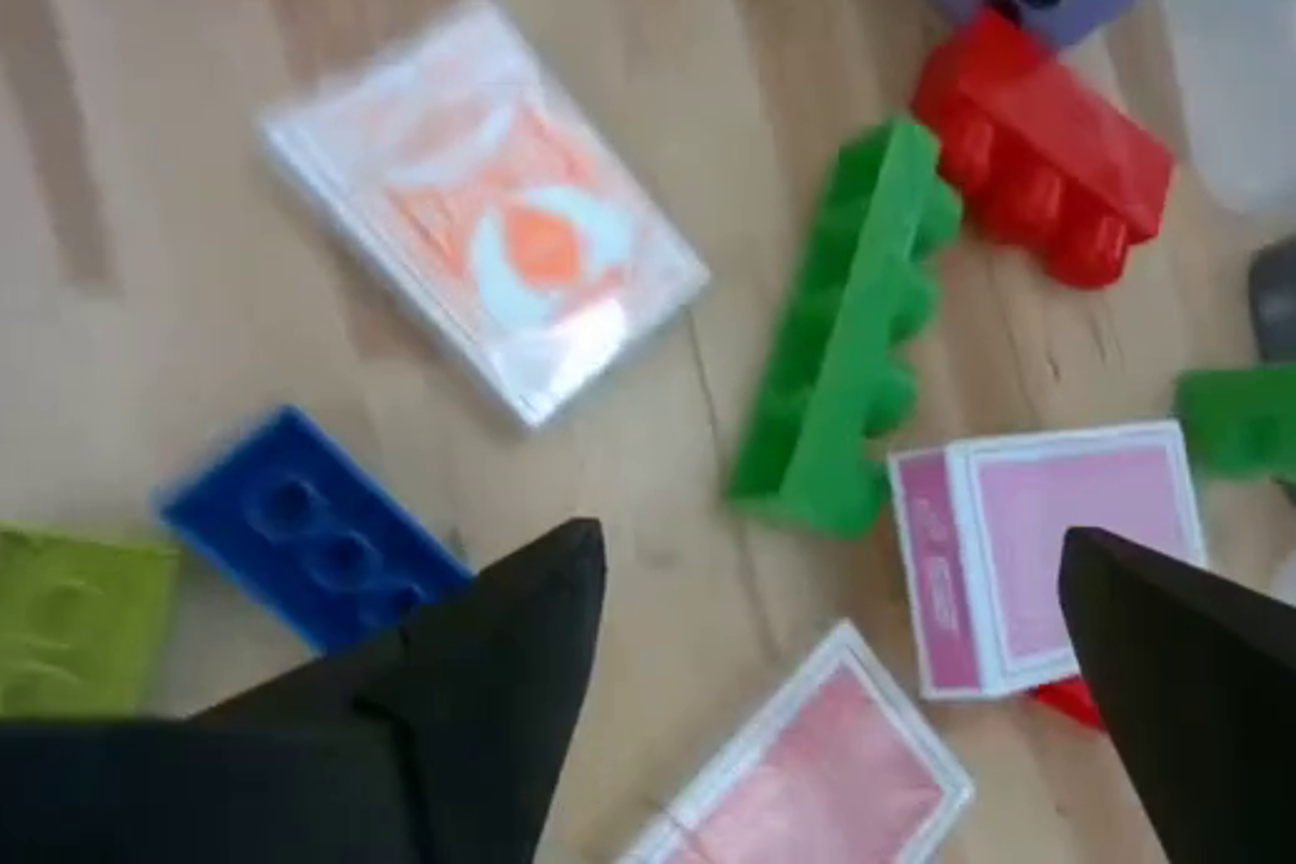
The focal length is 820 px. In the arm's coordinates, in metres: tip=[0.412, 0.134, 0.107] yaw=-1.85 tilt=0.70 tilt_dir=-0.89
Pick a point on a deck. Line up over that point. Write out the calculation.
Deck: at (483, 203)
Going straight down, the gripper lands at: (605, 566)
Offset right in the picture ~ -0.038 m
Offset up in the picture ~ 0.087 m
Picture right, in the arm's axes = (cos(yaw), sin(yaw)) = (cos(-1.85), sin(-1.85)) = (-0.276, -0.961)
Picture up, in the arm's axes = (-sin(yaw), cos(yaw)) = (0.961, -0.276)
Move = offset right * picture right + offset up * picture up = -0.038 * (-0.276, -0.961) + 0.087 * (0.961, -0.276) = (0.094, 0.013) m
Target = tip + move = (0.412, 0.134) + (0.094, 0.013) = (0.506, 0.147) m
Length of the move = sqrt(0.094**2 + 0.013**2) = 0.095 m
Lined up before moving (within 0.02 m)? 0.095 >= 0.02, so no
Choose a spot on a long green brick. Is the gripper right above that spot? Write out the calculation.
Long green brick: at (832, 315)
Going straight down, the gripper lands at: (605, 566)
Offset right in the picture ~ 0.055 m
Offset up in the picture ~ 0.069 m
Picture right, in the arm's axes = (cos(yaw), sin(yaw)) = (cos(-1.85), sin(-1.85)) = (-0.276, -0.961)
Picture up, in the arm's axes = (-sin(yaw), cos(yaw)) = (0.961, -0.276)
Move = offset right * picture right + offset up * picture up = 0.055 * (-0.276, -0.961) + 0.069 * (0.961, -0.276) = (0.051, -0.072) m
Target = tip + move = (0.412, 0.134) + (0.051, -0.072) = (0.463, 0.062) m
Length of the move = sqrt(0.051**2 + (-0.072)**2) = 0.088 m
Lined up (within 0.02 m)? 0.088 >= 0.02, so no
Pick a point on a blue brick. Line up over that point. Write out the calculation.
Blue brick: at (310, 528)
Going straight down, the gripper lands at: (605, 566)
Offset right in the picture ~ -0.069 m
Offset up in the picture ~ 0.007 m
Picture right, in the arm's axes = (cos(yaw), sin(yaw)) = (cos(-1.85), sin(-1.85)) = (-0.276, -0.961)
Picture up, in the arm's axes = (-sin(yaw), cos(yaw)) = (0.961, -0.276)
Move = offset right * picture right + offset up * picture up = -0.069 * (-0.276, -0.961) + 0.007 * (0.961, -0.276) = (0.026, 0.064) m
Target = tip + move = (0.412, 0.134) + (0.026, 0.064) = (0.438, 0.198) m
Length of the move = sqrt(0.026**2 + 0.064**2) = 0.069 m
Lined up before moving (within 0.02 m)? 0.069 >= 0.02, so no
